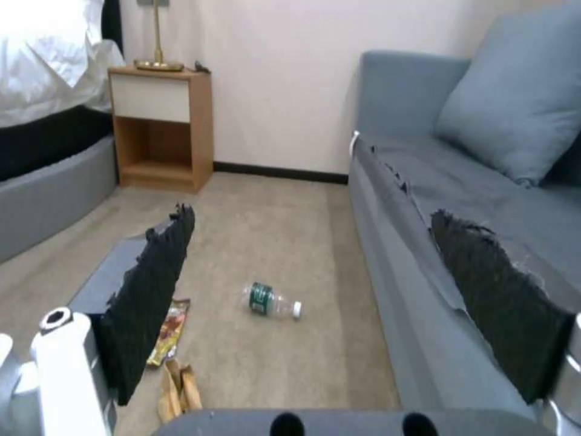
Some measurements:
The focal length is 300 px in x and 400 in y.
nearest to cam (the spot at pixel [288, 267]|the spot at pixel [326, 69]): the spot at pixel [288, 267]
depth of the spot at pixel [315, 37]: 1.57 m
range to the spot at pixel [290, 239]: 1.22 m
